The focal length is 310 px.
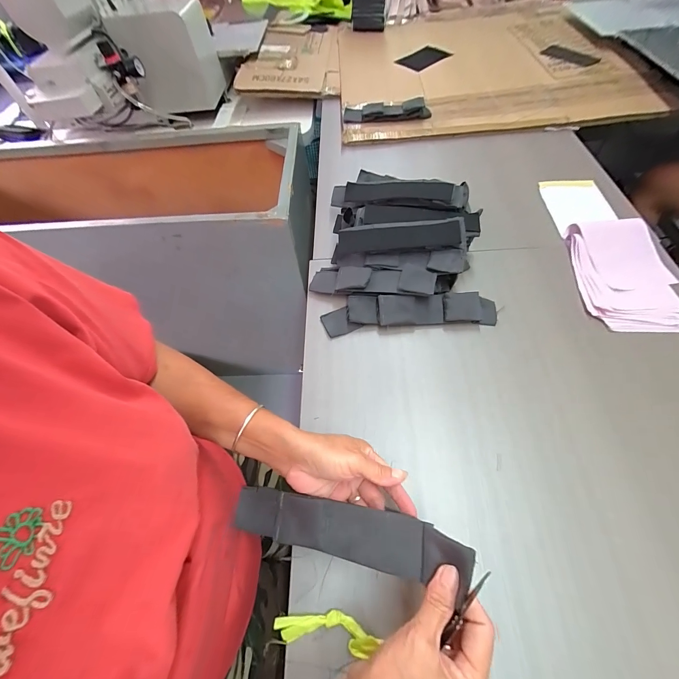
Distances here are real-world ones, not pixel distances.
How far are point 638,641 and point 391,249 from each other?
0.530m

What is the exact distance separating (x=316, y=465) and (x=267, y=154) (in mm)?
907

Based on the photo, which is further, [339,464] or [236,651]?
[236,651]

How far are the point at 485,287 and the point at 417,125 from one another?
0.517 meters

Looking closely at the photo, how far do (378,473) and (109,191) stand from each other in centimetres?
122.0

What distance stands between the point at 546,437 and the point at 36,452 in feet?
1.702

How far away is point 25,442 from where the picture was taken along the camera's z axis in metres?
0.154

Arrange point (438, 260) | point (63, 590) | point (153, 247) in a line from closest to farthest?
point (63, 590) < point (438, 260) < point (153, 247)

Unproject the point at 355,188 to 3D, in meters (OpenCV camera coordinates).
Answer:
(0.030, -0.274, 0.560)

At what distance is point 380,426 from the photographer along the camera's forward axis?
1.503 ft

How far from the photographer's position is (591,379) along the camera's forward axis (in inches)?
16.74

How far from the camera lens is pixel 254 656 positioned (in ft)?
1.142

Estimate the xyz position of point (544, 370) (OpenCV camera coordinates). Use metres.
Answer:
(0.294, 0.044, 0.441)

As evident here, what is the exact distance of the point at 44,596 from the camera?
15.2 centimetres

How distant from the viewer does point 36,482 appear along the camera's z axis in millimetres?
156

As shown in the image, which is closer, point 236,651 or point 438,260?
point 236,651

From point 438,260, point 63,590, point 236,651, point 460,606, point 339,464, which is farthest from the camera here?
point 438,260

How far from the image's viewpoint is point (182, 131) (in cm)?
92.5

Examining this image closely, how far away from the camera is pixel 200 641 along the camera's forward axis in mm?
269

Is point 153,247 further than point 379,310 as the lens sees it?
Yes

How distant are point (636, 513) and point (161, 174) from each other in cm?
133.7

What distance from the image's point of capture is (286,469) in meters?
0.306

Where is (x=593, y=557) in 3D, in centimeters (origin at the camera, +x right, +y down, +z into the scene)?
(30.2, 25.8, 36.5)
